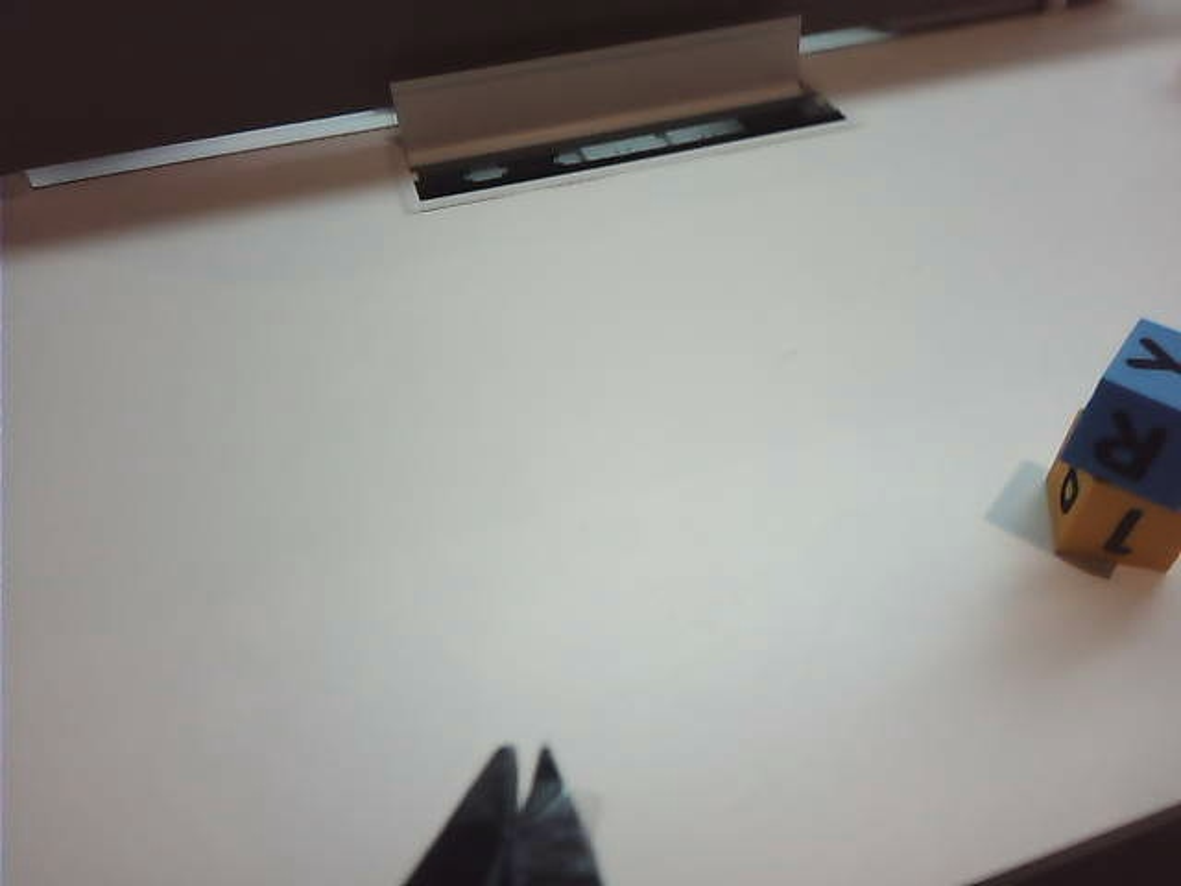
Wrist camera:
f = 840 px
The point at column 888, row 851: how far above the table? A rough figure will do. It's 0 centimetres up.
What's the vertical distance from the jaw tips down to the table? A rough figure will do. The tips are 24 centimetres up.
